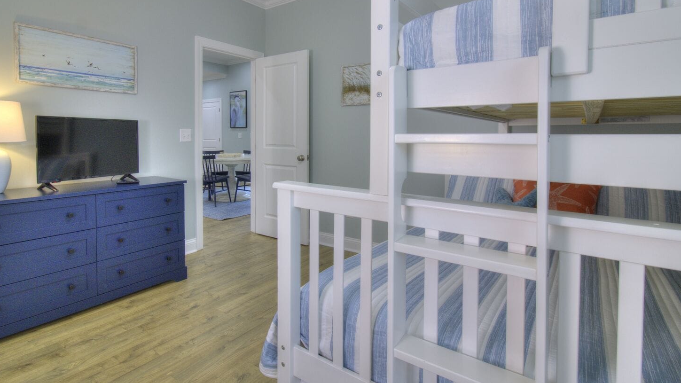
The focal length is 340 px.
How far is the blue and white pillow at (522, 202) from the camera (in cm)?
200.4
